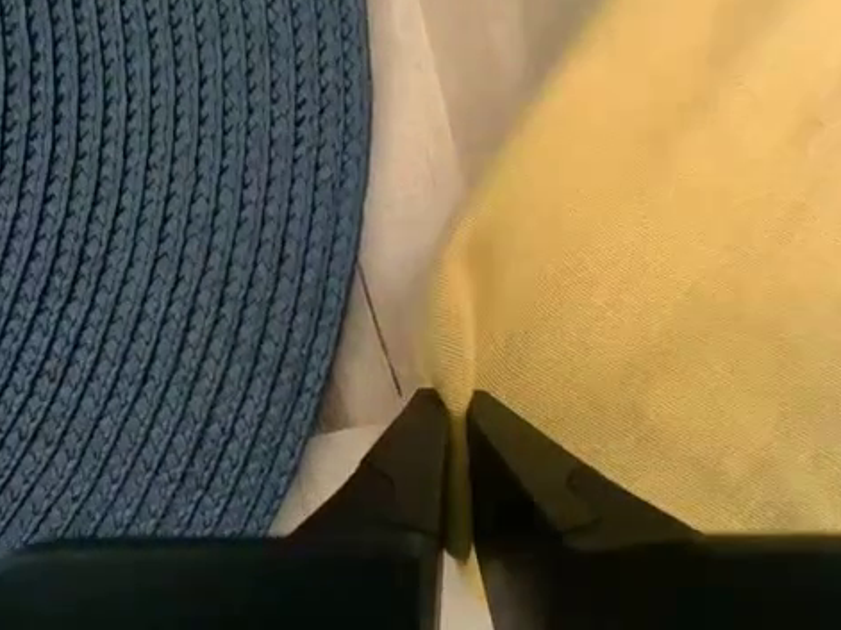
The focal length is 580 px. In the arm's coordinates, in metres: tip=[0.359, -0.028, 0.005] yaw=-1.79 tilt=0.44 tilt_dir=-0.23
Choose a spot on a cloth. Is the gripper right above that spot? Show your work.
Cloth: pixel (699, 300)
Going straight down, the gripper lands at: (448, 407)
Error right in the image ≈ 0.051 m
Error up in the image ≈ 0.022 m
Image right, in the arm's axes = (cos(yaw), sin(yaw)) = (cos(-1.79), sin(-1.79)) = (-0.217, -0.976)
Image up, in the arm's axes = (-sin(yaw), cos(yaw)) = (0.976, -0.217)
Move = error right × image right + error up × image up = 0.051 × (-0.217, -0.976) + 0.022 × (0.976, -0.217) = (0.010, -0.055) m
Target = tip + move = (0.359, -0.028) + (0.010, -0.055) = (0.369, -0.083) m
Length of the move = √(0.010² + (-0.055)²) = 0.056 m
Lined up (within 0.02 m)? 0.056 ≥ 0.02, so no
